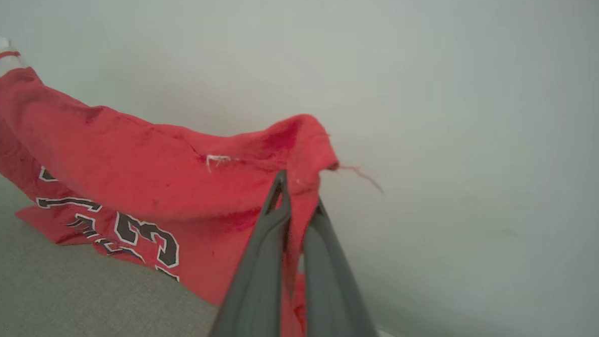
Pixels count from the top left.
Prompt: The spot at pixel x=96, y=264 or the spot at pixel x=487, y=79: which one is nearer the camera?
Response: The spot at pixel x=487, y=79.

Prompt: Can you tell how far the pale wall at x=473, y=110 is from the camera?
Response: About 21.7 cm.

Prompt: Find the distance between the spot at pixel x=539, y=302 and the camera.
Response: About 28.9 cm.

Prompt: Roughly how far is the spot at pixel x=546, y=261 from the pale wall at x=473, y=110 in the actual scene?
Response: About 19.3 cm.

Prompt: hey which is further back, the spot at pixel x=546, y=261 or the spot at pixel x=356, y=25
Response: The spot at pixel x=546, y=261.

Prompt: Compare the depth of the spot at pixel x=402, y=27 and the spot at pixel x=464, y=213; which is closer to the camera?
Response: The spot at pixel x=402, y=27.

